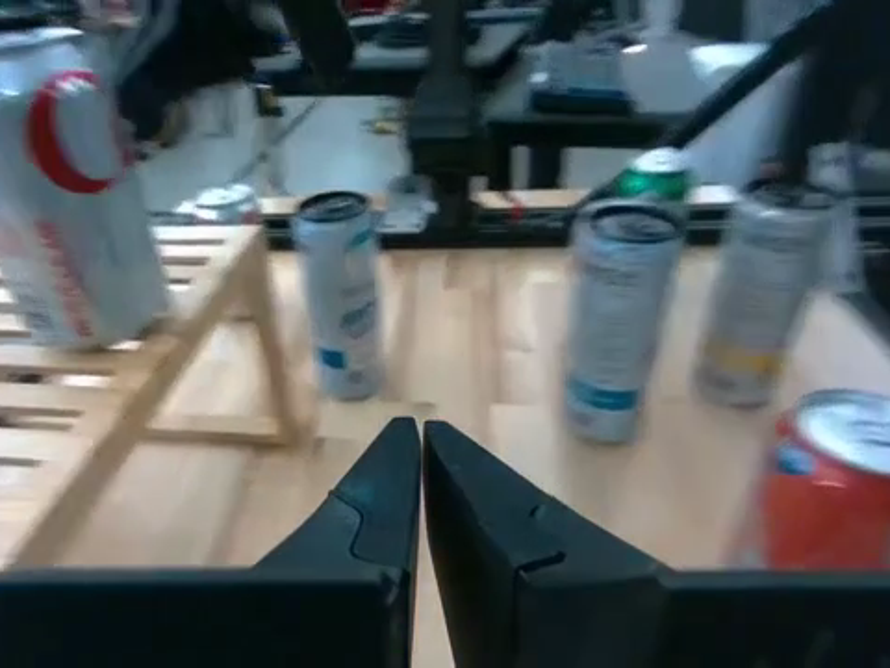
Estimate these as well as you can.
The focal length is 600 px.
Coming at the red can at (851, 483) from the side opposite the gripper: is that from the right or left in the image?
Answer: right
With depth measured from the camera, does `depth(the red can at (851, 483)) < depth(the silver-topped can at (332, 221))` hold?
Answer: yes
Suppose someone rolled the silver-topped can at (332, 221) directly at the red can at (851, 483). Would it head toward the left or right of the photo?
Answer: right
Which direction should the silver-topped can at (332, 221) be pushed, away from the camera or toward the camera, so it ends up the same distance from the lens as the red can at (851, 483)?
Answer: toward the camera
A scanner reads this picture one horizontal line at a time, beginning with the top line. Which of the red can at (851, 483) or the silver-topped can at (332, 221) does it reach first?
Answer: the silver-topped can
